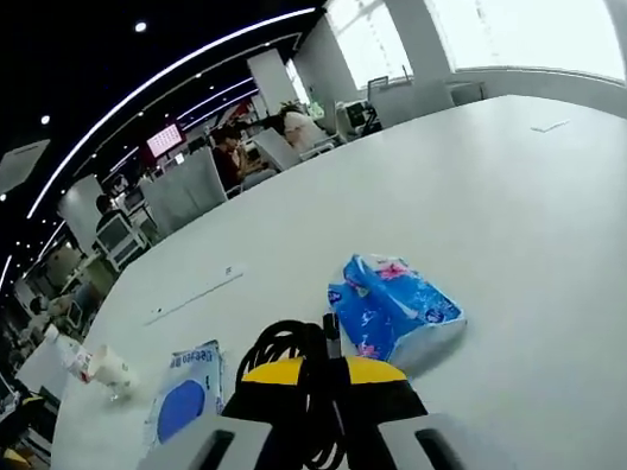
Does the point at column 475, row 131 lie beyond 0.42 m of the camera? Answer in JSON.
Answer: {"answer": true}
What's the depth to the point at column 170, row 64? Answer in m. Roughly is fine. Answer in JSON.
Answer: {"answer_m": 2.95}
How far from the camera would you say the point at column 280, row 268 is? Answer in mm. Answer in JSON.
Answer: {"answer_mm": 425}
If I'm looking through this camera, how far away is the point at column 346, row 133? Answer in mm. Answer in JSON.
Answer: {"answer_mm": 2578}
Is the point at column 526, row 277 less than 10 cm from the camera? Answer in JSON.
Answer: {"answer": false}
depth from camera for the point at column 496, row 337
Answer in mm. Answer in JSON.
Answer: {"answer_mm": 176}
